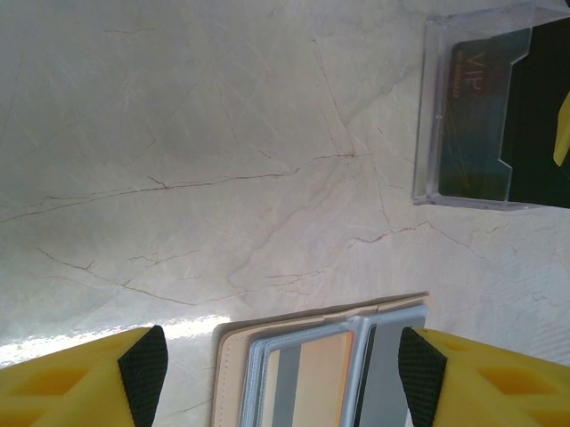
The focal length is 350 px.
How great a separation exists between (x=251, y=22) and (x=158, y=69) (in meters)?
0.043

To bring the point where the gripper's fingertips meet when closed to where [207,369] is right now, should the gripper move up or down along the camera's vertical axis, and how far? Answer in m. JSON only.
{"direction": "down", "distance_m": 0.034}

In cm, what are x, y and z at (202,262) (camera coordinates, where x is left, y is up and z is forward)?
(3.2, -2.0, 14.5)

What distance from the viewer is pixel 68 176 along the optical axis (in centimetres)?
11.3

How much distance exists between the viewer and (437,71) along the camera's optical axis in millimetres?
204

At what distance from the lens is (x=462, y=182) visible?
0.208 m

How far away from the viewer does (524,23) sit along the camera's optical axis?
0.580 ft

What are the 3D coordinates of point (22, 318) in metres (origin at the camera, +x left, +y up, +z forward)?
(0.084, -0.034, 0.113)

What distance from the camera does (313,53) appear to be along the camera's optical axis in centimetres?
15.6

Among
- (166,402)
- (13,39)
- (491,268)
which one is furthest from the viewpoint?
(491,268)

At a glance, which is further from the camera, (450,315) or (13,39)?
(450,315)

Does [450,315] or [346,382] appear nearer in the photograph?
[346,382]

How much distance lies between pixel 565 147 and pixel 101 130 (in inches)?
7.02

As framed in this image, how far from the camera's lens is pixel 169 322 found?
14.2 cm

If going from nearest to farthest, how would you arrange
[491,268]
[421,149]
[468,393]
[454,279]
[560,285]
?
[468,393], [421,149], [454,279], [491,268], [560,285]

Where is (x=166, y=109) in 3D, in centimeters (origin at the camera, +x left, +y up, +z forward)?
(4.1, 3.8, 12.6)

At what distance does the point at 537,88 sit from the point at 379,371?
17.9cm

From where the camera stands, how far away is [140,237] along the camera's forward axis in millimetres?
129

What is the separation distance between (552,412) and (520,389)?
0.039 ft

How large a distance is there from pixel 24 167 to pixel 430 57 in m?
0.204

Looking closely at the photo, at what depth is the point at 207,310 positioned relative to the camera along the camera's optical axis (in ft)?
0.493

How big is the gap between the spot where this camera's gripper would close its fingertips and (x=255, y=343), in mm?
74

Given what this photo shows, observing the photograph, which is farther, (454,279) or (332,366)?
(454,279)

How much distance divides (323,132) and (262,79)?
4.0 centimetres

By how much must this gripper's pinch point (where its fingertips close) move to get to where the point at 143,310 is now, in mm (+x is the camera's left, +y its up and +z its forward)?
(54, -2, 42)

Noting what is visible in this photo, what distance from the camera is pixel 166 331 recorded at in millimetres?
142

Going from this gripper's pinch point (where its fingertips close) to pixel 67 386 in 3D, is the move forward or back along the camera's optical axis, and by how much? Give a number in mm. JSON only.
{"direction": "back", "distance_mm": 23}
